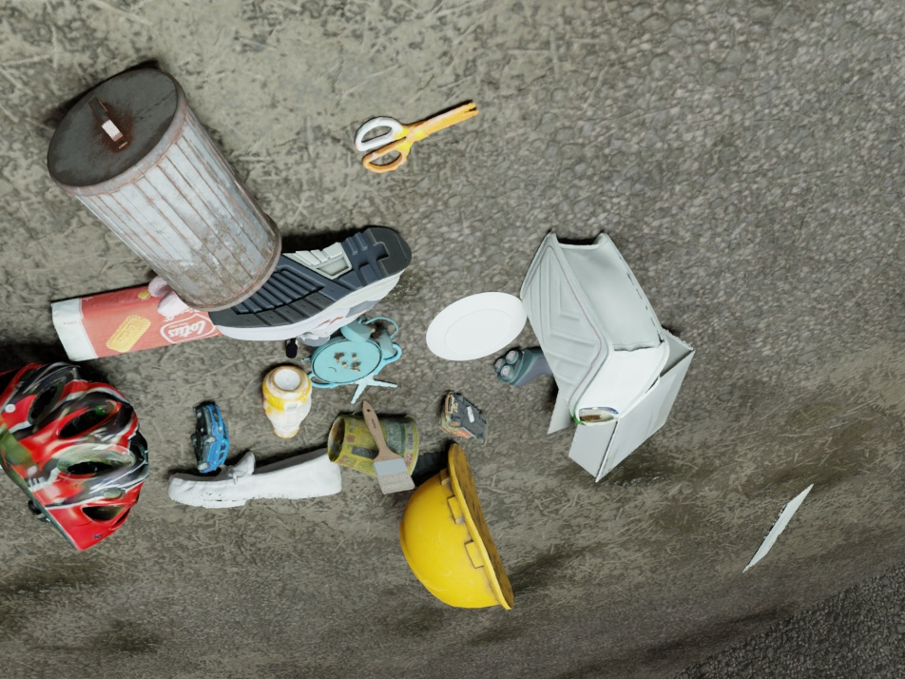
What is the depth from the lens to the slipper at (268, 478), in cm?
124.7
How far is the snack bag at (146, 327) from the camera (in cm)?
97.1
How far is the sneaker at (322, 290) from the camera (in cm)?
94.4
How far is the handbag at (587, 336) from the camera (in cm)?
101.5
